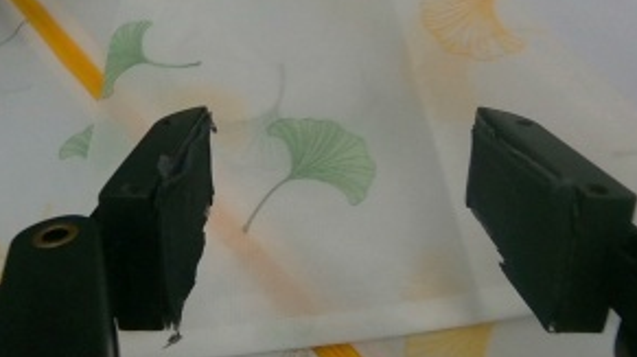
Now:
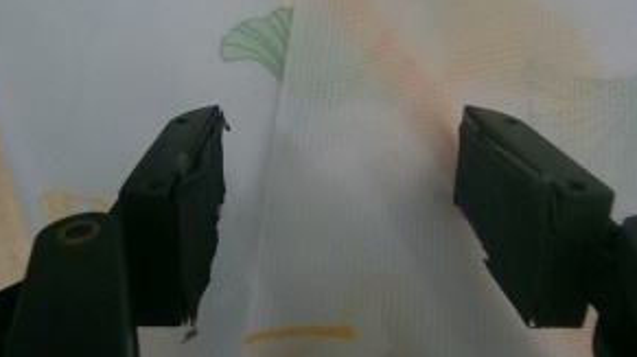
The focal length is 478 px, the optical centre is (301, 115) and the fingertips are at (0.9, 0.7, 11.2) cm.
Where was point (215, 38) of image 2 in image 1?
[56, 148]
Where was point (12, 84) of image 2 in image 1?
out of view
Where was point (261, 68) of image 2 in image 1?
[81, 158]
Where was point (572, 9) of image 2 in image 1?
[233, 92]
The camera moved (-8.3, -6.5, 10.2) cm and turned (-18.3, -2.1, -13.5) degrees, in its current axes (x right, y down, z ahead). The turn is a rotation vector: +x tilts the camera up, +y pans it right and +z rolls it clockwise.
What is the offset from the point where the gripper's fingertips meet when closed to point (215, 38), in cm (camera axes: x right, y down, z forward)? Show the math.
Match in image 1: (56, 148)
Lens distortion: small
Corrected for the turn = (56, 148) rotated by (18.3, 2.1, 13.5) degrees = (84, -64)
Disparity in x = 84 − 215 = -131 px
Pixels from centre = 84 − 301 = -217 px
Depth = (focal length × move right − pixels from centre × move ahead) / disparity = (478 × (-8.3) − (-217) × 10.2) / (-131) = (-3967.4 − (-2213.4)) / (-131) = -1754 / (-131) = 13.4 cm
Right of the camera = (x − centre x) × depth / focal length = (215 − 301) × 13.4 / 478 = -2.4 cm
Down from the camera = (y − centre y) × depth / focal length = (38 − 115) × 13.4 / 478 = -2.2 cm
Offset = (right, down, depth) − fingertips = (-2.4, -2.2, 13.4) − (0.9, 0.7, 11.2) = (-3.3, -2.9, 2.2) cm
Would closing now pinch that exact spot? no
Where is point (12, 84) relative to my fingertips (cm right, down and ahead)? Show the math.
Match in image 1: out of view, so can't triangulate
Depth by eye ≈ 12.9 cm
Right of the camera = (x − centre x) × depth / focal length = (12 − 301) × 12.9 / 478 = -7.8 cm
Down from the camera = (y − centre y) × depth / focal length = (84 − 115) × 12.9 / 478 = -0.8 cm
Offset = (right, down, depth) − fingertips = (-7.8, -0.8, 12.9) − (0.9, 0.7, 11.2) = (-8.7, -1.5, 1.7) cm
Would closing now pinch that exact spot? no
